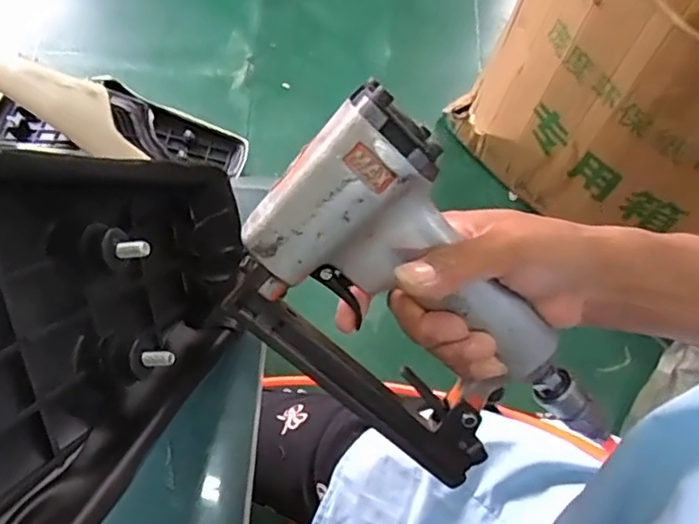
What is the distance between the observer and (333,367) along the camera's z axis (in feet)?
1.029

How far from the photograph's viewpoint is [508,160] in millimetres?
1231

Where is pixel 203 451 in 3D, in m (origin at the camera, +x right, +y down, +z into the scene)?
(-0.084, 0.108, 0.327)

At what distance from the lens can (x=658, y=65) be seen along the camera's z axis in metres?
0.818

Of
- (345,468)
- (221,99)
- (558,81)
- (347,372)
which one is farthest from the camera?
(221,99)

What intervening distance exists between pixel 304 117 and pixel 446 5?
0.480m

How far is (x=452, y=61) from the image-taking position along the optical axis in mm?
1589

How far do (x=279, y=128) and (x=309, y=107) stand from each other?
8.5 cm

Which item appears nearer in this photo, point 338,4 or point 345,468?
point 345,468

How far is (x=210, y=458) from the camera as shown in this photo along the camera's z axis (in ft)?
1.056

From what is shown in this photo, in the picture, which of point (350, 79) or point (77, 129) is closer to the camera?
point (77, 129)

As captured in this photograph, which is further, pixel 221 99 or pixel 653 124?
pixel 221 99

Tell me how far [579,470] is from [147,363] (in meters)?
0.312

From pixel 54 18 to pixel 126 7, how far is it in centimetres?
17.4

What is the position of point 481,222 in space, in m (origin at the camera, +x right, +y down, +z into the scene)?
(0.062, -0.018, 0.304)

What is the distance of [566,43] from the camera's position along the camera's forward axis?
3.092 feet

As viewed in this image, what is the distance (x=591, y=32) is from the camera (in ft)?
2.909

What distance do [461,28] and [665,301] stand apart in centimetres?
141.3

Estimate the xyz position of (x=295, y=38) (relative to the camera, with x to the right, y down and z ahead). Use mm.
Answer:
(-140, -536, 1511)

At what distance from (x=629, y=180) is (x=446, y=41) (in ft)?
2.595

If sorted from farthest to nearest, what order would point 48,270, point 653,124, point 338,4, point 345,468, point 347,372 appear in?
point 338,4 → point 653,124 → point 345,468 → point 347,372 → point 48,270

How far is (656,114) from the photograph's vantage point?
0.867 meters

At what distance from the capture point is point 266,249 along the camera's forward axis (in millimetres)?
274
